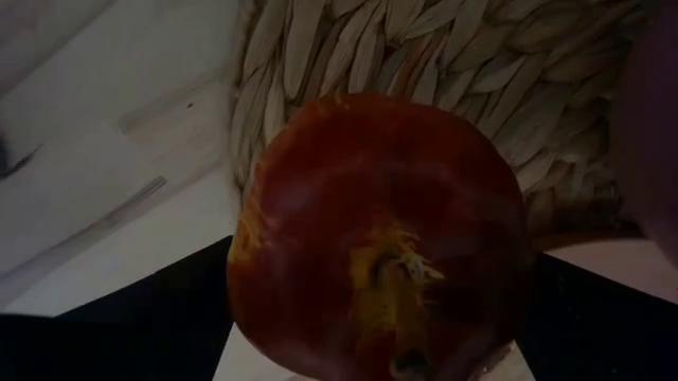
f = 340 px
From the lens, the point at (241, 122) is about 0.134m away.
Looking through the camera, the small red apple at (381, 233) is about 0.069m away.
Relative to the camera, the point at (320, 157) sits at a depth of 0.069m.
Of the pair the point at (104, 289) and the point at (296, 286), the one farther out is the point at (104, 289).
For the point at (503, 239) versus the point at (459, 113), the deeper object is the point at (459, 113).
